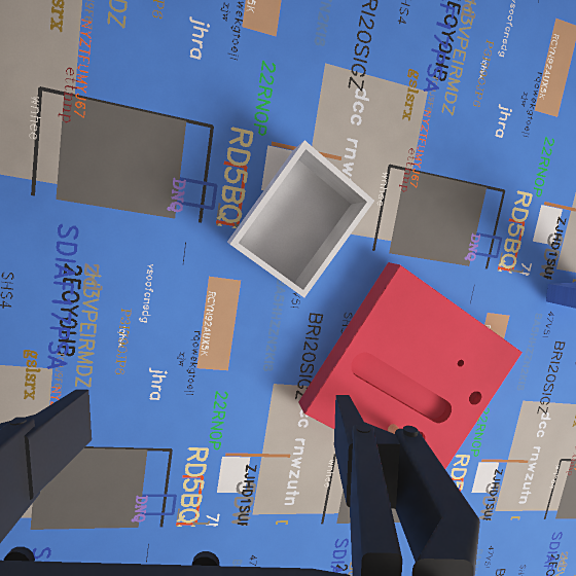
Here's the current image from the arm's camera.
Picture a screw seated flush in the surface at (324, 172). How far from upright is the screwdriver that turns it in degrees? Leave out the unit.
89
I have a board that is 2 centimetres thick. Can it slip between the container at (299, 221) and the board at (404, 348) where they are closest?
Yep.
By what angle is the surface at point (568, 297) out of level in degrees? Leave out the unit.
90
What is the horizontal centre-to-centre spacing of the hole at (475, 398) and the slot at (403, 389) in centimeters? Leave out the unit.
6
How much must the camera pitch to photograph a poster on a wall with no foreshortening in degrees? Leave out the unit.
75
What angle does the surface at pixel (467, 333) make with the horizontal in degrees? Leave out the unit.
0
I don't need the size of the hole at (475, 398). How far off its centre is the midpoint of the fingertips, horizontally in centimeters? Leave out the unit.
20
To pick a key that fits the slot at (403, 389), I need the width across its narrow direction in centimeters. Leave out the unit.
2
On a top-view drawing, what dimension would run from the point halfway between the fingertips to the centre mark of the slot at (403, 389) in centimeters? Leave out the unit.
14
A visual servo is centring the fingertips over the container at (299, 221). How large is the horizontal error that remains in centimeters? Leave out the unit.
10
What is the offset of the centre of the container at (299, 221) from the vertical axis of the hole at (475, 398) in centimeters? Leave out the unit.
18
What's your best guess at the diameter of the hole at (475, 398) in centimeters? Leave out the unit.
1
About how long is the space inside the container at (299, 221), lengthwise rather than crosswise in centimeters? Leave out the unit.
6
